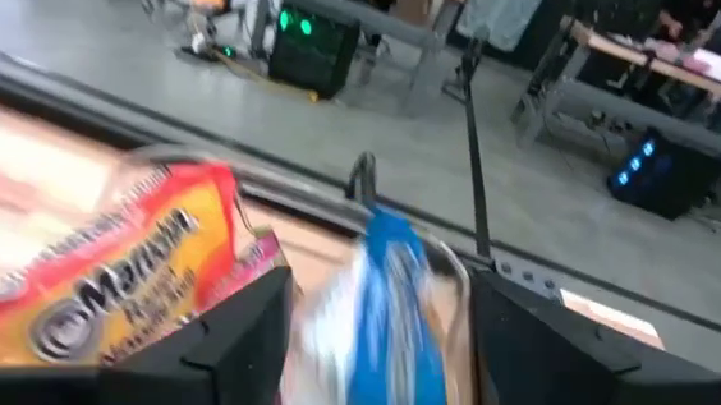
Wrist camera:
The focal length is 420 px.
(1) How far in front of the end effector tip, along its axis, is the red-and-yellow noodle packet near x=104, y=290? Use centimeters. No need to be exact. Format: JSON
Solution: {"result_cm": 3}
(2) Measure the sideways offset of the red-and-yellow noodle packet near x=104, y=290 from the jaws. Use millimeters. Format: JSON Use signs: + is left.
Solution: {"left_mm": 98}
